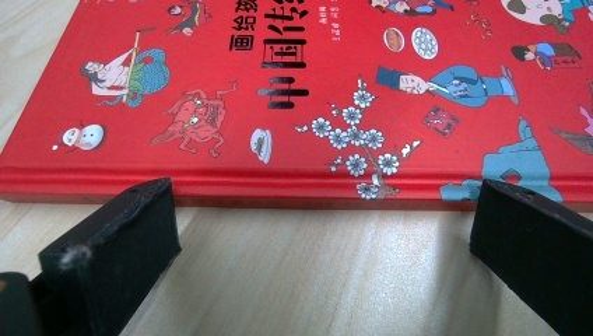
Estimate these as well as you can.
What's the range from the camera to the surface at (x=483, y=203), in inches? about 3.2 inches
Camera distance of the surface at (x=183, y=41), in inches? about 4.4 inches
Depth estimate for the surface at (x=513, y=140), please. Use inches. about 3.8 inches
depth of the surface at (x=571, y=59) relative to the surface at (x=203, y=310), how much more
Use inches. about 1.1 inches
